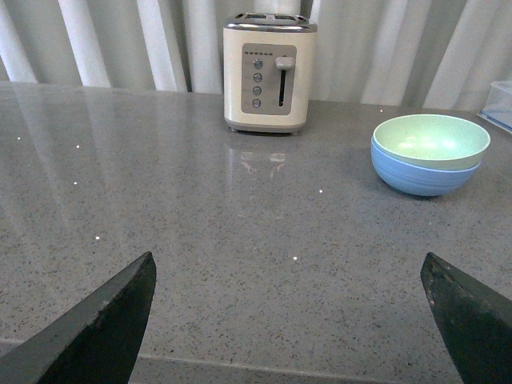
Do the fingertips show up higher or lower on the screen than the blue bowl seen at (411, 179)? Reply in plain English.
The fingertips are lower in the frame.

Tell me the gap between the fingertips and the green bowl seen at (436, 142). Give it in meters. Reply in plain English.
The green bowl seen at (436, 142) lies roughly 0.446 m from the fingertips.

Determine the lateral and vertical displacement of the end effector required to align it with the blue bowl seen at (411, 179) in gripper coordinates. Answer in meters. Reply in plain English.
The alignment correction needed for the blue bowl seen at (411, 179) in the tool frame is 0.182 m to the right and 0.107 m down.

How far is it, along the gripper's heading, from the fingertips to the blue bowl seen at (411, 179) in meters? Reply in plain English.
Ignoring sideways offset, the blue bowl seen at (411, 179) is ahead of the fingertips along the gripper's axis by 0.269 m.

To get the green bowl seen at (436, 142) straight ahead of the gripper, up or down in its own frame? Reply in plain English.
To aim directly at the green bowl seen at (436, 142), the end effector must shift, in its own frame, down.

